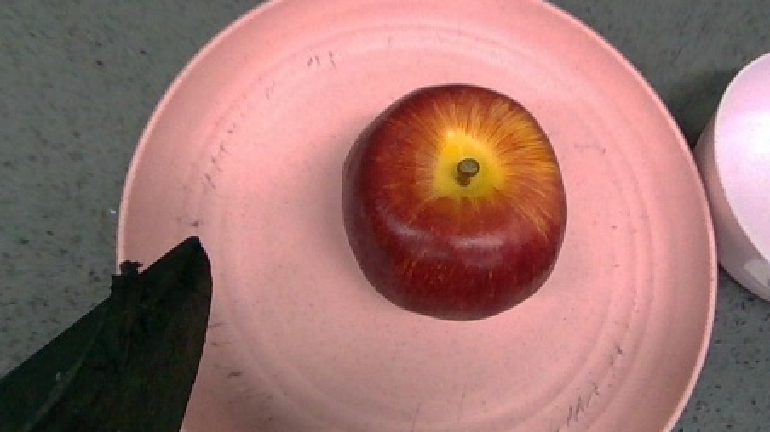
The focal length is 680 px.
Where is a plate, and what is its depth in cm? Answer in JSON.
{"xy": [358, 414], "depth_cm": 24.3}
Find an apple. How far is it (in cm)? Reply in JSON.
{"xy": [452, 198], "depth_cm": 20.9}
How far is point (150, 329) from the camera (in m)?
0.081
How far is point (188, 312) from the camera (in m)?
0.091
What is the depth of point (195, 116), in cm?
26.5
